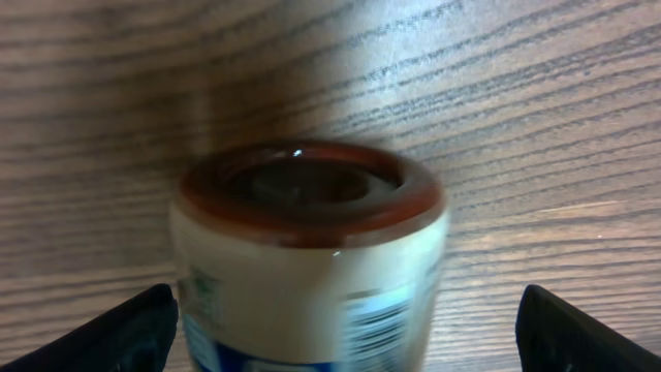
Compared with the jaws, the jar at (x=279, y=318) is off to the left.
